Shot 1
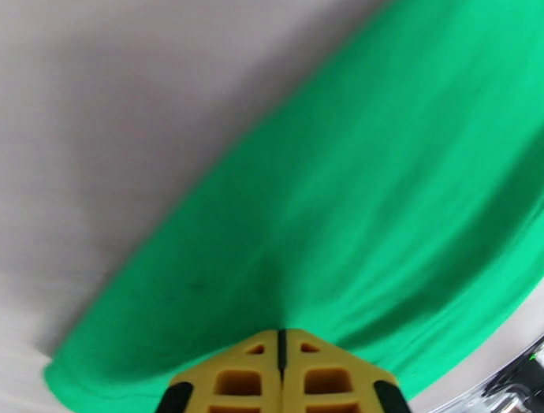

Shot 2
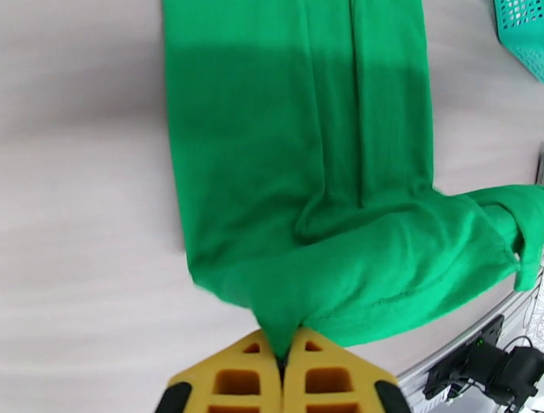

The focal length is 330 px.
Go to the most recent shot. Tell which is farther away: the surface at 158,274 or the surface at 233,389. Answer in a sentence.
It would be the surface at 158,274.
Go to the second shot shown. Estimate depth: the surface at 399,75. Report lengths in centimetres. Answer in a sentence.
It's 25.2 centimeters away.
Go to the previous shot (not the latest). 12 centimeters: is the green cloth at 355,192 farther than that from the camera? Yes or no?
no
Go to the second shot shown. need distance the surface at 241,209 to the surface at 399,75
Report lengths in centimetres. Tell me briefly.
Close to 17.6 centimeters.
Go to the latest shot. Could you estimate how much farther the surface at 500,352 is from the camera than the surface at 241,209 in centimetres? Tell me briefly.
Just about 14.0 centimeters.
